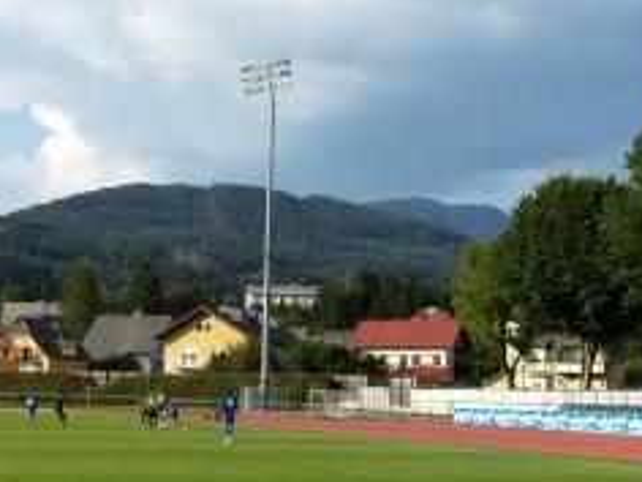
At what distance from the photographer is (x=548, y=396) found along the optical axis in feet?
239

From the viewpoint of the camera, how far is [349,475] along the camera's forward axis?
3122 centimetres

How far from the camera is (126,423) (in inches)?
2655

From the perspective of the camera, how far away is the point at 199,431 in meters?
59.1

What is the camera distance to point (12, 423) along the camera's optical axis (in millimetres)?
63510

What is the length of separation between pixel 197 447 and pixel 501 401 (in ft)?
110

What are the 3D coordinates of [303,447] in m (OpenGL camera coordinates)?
(-0.60, -6.96, -45.24)

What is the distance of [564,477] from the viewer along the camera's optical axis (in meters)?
32.1

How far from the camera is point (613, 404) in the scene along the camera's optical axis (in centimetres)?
6822

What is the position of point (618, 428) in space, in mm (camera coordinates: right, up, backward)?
(13625, -8614, -62165)

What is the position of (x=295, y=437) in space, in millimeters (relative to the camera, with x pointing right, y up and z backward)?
(-1072, -8049, -55200)

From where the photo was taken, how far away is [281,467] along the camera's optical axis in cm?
3393

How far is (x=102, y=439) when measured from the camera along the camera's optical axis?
157 feet
